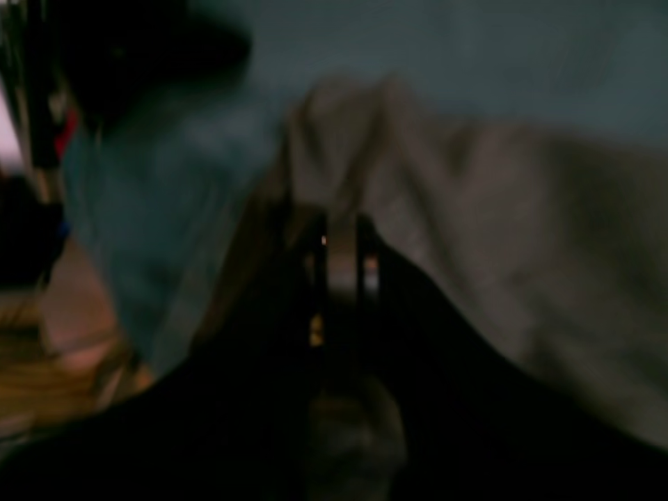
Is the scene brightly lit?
No, the scene is very dim.
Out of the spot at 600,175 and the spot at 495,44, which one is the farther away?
the spot at 495,44
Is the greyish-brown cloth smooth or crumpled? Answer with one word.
Crumpled
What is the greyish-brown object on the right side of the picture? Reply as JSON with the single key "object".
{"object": "cloth"}
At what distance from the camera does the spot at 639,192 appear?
5.4 in
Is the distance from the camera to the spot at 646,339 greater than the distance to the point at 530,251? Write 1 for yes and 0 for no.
0
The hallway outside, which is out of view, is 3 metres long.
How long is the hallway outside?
3 metres long
